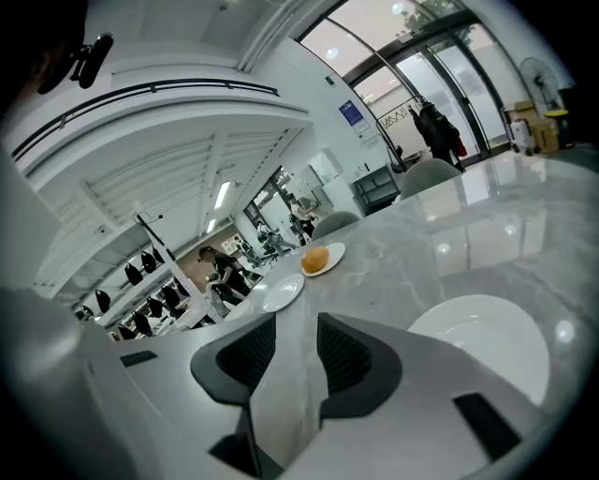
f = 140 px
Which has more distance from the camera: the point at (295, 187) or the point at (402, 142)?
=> point at (295, 187)
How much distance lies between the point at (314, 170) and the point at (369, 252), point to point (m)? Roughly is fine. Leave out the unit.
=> 3.0
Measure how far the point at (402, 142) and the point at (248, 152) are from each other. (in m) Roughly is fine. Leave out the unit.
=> 3.2
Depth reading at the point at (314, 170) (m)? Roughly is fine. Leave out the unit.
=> 2.8
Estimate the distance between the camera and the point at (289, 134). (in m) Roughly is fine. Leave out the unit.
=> 2.8
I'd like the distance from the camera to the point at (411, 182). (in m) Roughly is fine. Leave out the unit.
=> 0.6
